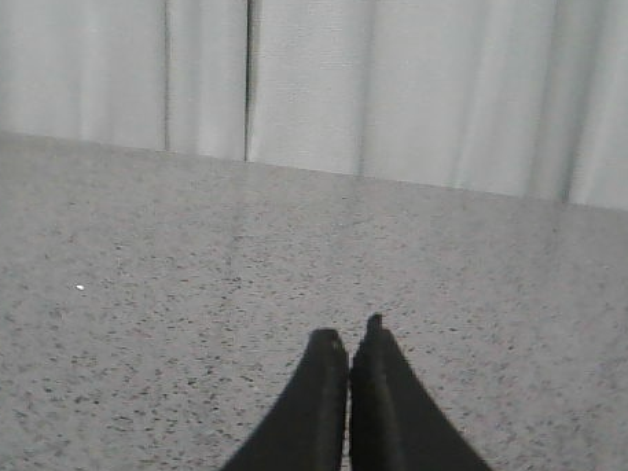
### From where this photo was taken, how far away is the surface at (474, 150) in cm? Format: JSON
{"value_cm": 59.6}

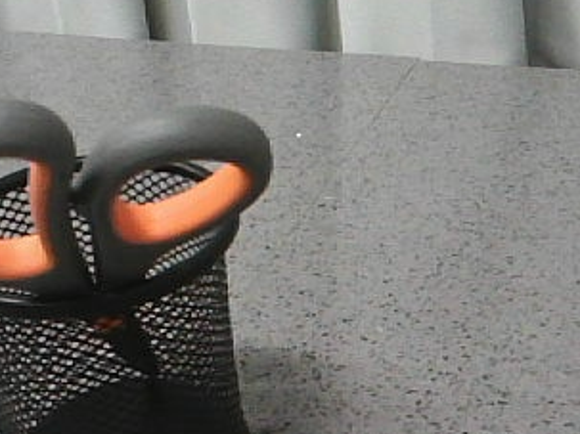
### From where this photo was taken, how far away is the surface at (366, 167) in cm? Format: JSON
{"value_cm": 50.6}

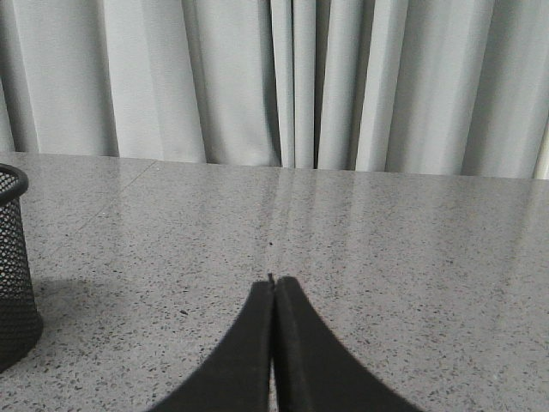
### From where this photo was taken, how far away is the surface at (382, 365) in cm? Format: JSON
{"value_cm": 24.6}

